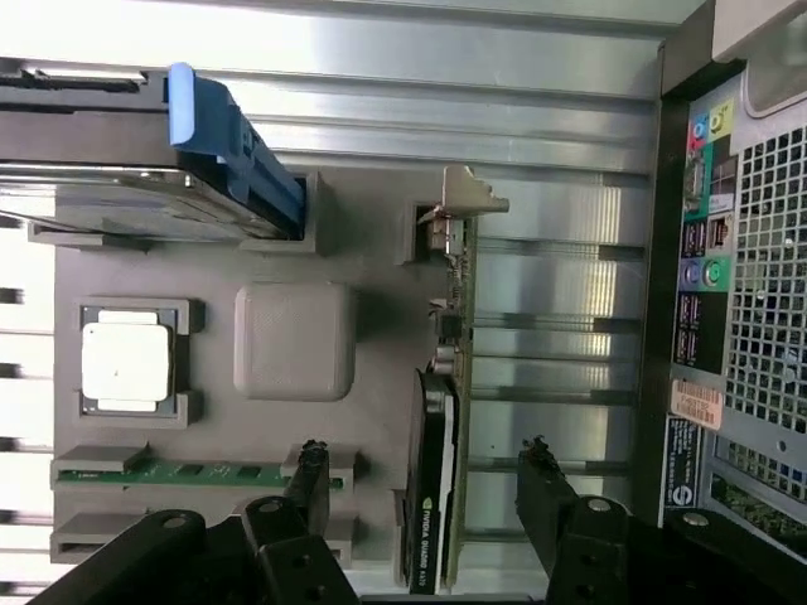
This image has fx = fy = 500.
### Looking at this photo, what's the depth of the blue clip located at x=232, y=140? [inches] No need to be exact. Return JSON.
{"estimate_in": 4}

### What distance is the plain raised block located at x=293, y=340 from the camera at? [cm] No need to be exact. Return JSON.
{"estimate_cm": 12}

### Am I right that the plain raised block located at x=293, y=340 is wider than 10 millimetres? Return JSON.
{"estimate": true}

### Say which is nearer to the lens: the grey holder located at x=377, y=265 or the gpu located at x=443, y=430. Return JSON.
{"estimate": "gpu"}

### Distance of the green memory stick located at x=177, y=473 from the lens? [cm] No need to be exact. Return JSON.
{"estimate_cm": 24}

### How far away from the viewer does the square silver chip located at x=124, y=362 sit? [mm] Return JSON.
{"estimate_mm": 242}

